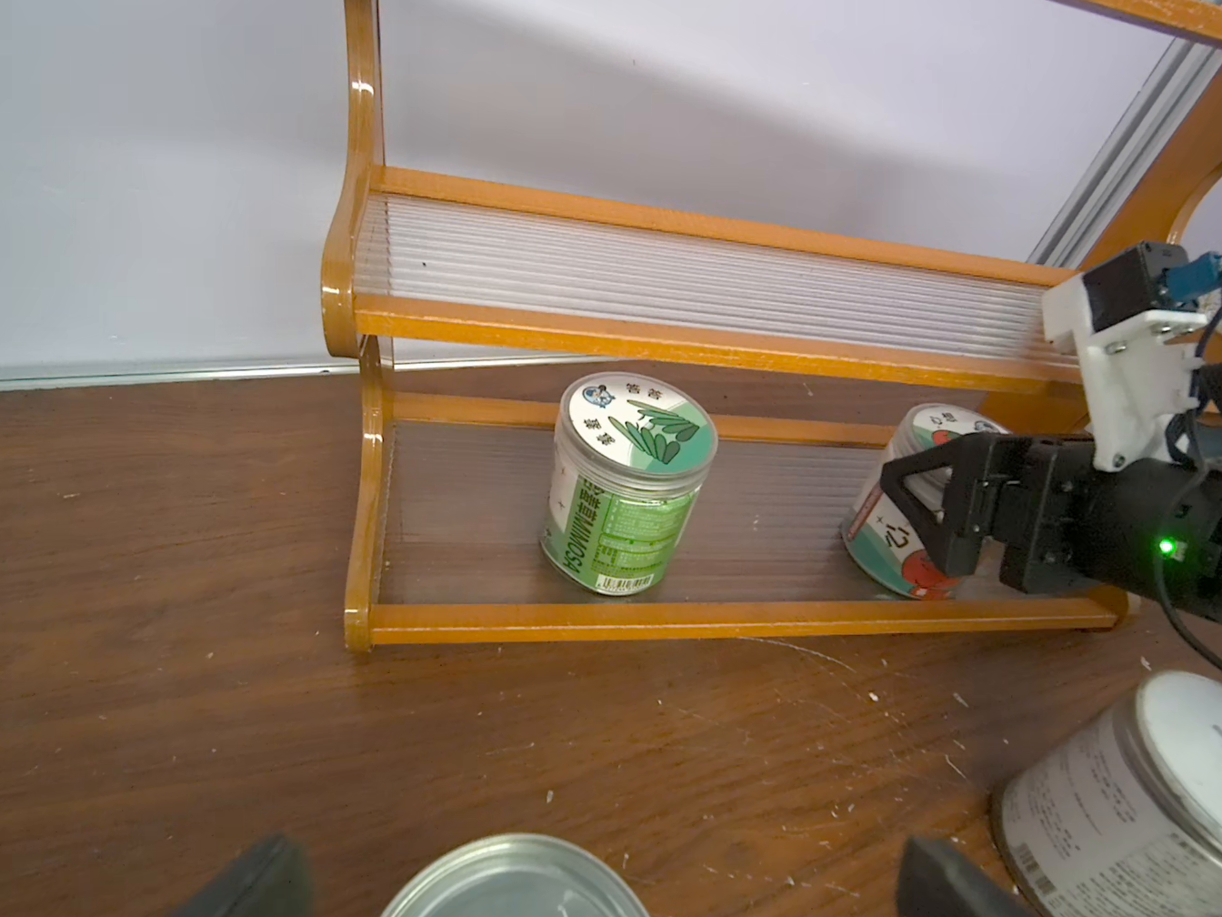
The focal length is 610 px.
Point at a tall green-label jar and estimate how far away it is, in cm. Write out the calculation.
Pixel: (633, 434)
Opposite edges: (556, 462), (691, 507)
Size in pixels = sqrt((691 - 556)^2 + (507 - 462)^2) = 142 px
Physical size ≈ 7.3 cm
Distance from the camera = focal length * physical size / size in pixels = 610 * 7.3 / 142 = 31.4 cm
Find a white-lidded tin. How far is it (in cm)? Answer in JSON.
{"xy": [1185, 821], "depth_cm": 23.2}
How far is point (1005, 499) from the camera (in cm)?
29.6
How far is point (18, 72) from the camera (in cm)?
33.0
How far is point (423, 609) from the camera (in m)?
0.32
